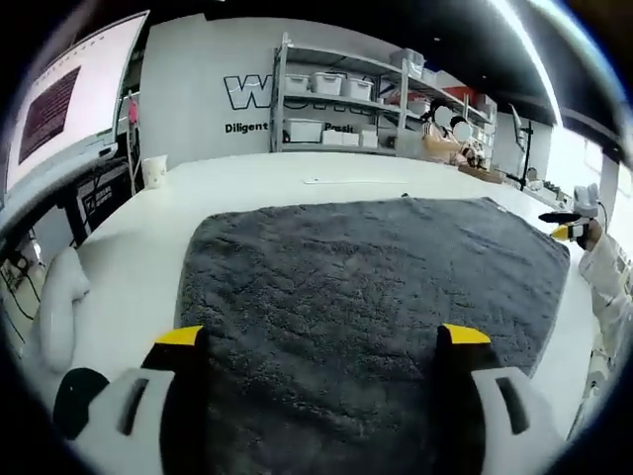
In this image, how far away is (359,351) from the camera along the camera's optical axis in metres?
0.11

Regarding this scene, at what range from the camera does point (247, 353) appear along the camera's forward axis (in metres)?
0.10

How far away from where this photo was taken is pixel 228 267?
0.17 meters

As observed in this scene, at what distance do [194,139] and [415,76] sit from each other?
298.4cm

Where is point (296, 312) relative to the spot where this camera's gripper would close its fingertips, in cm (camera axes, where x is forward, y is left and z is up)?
(1.0, 1.4, 0.0)

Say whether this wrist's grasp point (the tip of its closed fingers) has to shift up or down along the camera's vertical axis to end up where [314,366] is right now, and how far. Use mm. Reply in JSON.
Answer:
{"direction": "down", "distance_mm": 20}

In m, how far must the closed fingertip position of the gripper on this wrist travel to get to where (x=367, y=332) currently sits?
0.03

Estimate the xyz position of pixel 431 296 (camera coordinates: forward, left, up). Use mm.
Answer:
(151, -92, -49)

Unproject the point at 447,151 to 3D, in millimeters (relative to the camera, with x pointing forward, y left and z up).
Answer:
(1292, -980, 660)

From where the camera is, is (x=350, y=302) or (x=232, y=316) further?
(x=350, y=302)

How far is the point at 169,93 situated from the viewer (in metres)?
1.52

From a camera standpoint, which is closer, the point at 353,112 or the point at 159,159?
the point at 159,159

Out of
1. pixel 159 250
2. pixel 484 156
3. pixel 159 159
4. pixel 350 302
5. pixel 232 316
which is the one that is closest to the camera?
pixel 232 316

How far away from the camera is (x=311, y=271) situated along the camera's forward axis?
0.568ft

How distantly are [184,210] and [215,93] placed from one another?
2.50m

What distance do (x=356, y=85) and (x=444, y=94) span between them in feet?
5.48

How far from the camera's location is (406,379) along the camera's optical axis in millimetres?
90

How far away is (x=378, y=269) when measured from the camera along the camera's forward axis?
0.18 meters

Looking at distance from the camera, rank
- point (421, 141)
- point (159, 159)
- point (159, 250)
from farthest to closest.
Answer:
point (421, 141) → point (159, 159) → point (159, 250)

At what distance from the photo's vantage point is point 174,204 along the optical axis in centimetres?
31.1

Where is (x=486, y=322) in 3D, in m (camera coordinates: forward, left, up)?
(0.120, -0.136, -0.069)

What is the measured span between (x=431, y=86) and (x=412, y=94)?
550mm

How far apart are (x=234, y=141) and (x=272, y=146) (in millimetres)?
488

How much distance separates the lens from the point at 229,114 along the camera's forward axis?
2.04m

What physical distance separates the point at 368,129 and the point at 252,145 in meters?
1.53

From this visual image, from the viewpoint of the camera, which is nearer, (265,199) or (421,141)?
(265,199)

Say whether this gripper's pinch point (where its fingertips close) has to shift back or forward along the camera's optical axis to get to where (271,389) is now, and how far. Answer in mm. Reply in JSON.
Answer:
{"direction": "back", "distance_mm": 41}
